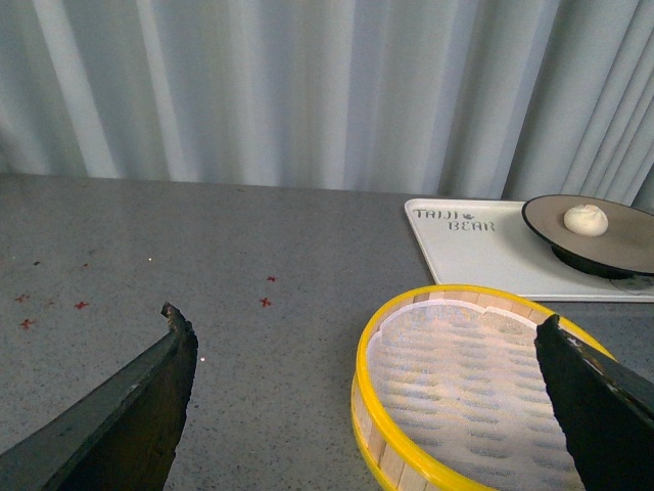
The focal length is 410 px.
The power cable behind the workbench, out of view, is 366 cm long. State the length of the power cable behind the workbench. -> 366 cm
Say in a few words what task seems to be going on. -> Possibly moving a bun to a steamer
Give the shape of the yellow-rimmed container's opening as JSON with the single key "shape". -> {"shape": "round"}
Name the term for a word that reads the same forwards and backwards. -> A palindrome
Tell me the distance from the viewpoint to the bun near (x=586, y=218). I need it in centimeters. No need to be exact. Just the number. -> 59
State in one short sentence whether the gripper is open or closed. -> The gripper is open.
